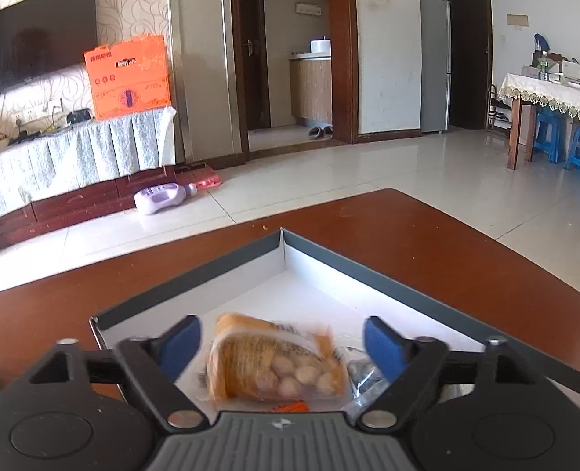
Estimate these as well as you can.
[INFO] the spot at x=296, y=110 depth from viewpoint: 3.7 m
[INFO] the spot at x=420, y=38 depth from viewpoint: 2.6 m
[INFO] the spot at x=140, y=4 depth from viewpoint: 1.5 m
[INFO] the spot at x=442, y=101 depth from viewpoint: 3.2 m
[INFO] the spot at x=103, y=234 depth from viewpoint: 1.4 m
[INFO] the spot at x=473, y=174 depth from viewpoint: 2.1 m
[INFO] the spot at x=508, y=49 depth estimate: 3.1 m
